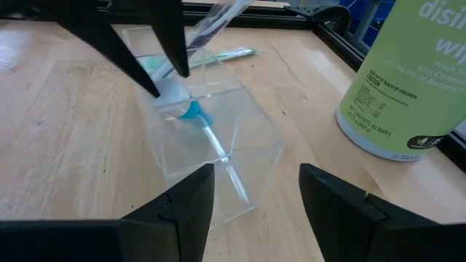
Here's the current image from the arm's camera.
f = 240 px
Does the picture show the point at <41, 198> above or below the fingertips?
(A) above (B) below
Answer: (B) below
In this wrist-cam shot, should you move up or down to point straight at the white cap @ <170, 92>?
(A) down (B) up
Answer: (B) up
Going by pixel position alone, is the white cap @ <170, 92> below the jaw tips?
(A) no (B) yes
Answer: (A) no
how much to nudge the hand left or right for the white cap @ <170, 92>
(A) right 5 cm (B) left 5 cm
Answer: (B) left 5 cm
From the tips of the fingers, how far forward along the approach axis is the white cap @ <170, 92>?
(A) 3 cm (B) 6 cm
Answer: (B) 6 cm
